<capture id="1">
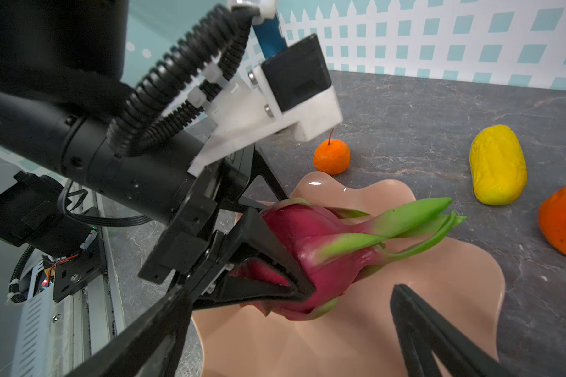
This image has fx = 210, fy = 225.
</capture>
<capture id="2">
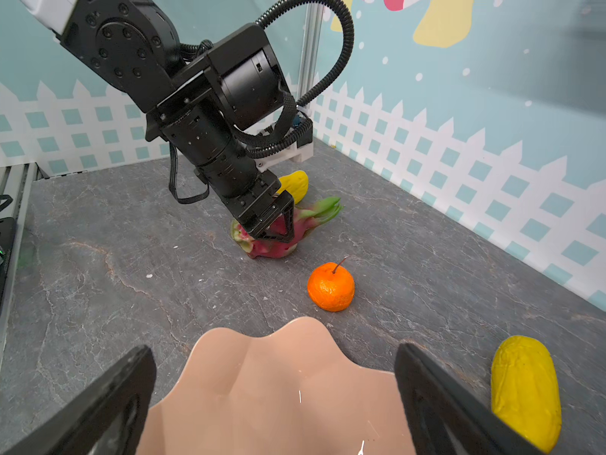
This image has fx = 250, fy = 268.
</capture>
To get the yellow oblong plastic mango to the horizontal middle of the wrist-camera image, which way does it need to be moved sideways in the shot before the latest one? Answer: left
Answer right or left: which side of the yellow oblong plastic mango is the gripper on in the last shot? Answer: left
